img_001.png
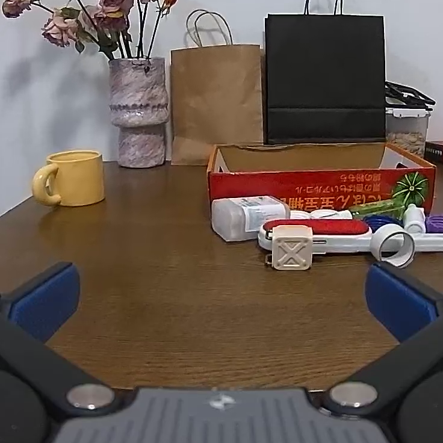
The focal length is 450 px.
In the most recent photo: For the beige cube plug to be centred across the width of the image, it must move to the left.
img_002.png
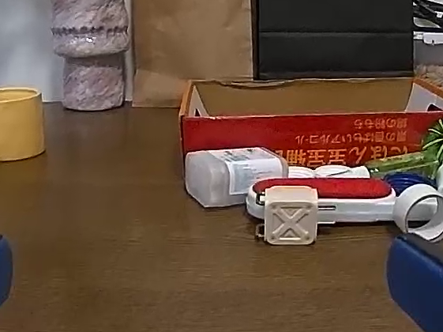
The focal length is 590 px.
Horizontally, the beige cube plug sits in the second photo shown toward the right.
